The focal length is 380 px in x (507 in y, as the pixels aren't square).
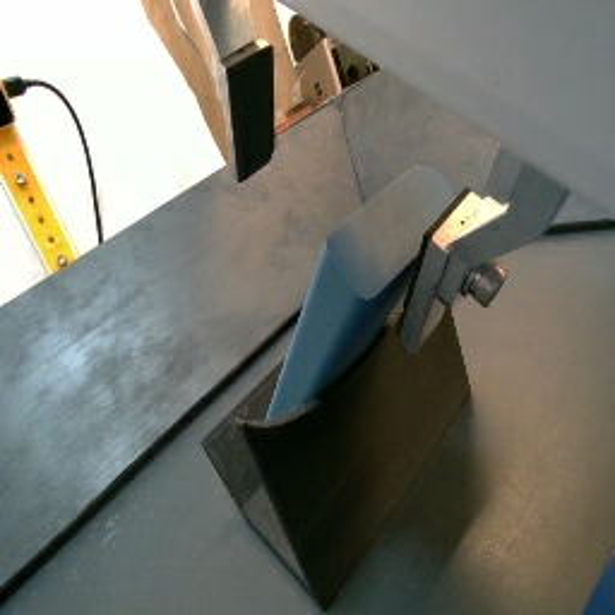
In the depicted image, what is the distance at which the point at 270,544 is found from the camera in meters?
0.191

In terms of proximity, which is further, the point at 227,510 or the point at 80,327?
the point at 80,327

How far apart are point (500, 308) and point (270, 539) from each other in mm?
186

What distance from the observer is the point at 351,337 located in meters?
0.125

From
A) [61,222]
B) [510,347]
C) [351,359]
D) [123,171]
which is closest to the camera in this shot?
[351,359]

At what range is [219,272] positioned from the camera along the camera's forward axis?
42.7cm

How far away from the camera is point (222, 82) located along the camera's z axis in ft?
0.613

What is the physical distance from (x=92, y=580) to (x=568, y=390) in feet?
0.972

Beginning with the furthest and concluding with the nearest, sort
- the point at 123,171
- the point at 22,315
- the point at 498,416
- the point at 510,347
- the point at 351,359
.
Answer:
the point at 123,171 > the point at 22,315 > the point at 510,347 > the point at 498,416 > the point at 351,359

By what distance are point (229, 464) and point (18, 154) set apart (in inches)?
16.21

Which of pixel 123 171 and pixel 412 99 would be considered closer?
pixel 412 99

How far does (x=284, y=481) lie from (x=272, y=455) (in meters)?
0.010

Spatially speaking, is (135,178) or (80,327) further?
(135,178)

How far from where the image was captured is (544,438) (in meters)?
0.168

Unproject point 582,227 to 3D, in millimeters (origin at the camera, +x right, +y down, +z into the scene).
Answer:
(209, -46, 275)

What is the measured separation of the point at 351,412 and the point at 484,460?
0.224 ft

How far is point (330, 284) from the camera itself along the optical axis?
114mm

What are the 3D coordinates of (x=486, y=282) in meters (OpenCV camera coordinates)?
(0.070, -0.008, 0.140)

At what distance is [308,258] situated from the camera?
45.1 centimetres

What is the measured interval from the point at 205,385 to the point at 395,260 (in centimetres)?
28.6

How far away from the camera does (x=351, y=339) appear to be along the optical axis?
12.6 centimetres

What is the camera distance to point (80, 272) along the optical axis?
407 millimetres

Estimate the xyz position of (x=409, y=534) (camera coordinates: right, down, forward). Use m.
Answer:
(0.048, 0.074, 0.165)
